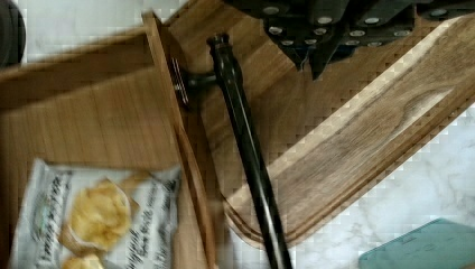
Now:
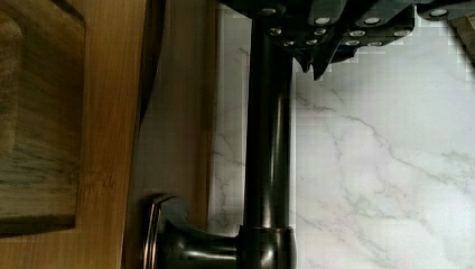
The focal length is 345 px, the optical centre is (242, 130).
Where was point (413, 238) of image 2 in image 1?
out of view
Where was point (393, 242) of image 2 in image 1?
out of view
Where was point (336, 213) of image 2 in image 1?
out of view
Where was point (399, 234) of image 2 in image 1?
out of view
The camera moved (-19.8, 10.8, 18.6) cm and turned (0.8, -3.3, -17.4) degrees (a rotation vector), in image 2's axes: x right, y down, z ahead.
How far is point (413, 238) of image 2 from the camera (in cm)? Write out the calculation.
In image 1: out of view, so can't triangulate
Depth: about 21.9 cm
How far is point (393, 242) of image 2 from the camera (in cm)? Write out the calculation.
In image 1: out of view, so can't triangulate
Depth: about 22.0 cm
